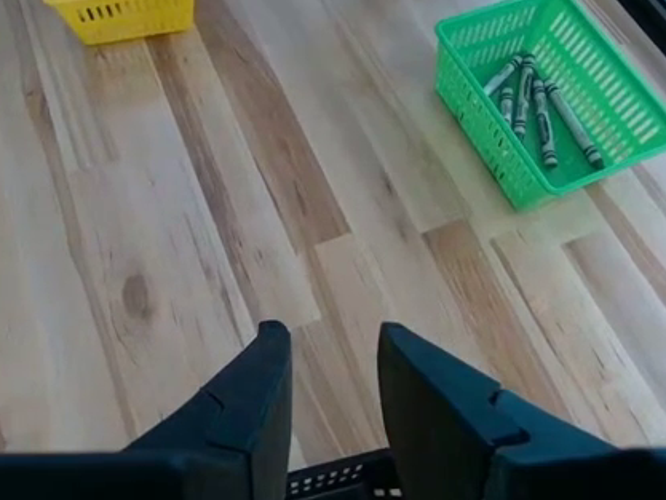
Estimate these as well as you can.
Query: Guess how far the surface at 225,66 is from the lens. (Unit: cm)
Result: 41.5 centimeters.
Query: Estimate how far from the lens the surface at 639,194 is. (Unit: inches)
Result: 16.0 inches.
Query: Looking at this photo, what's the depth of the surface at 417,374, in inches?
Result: 3.2 inches.
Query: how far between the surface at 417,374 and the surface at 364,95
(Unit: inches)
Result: 14.4 inches.
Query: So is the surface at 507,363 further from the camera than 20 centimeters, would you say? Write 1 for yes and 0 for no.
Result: 1
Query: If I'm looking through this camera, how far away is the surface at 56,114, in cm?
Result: 38.0 centimeters.
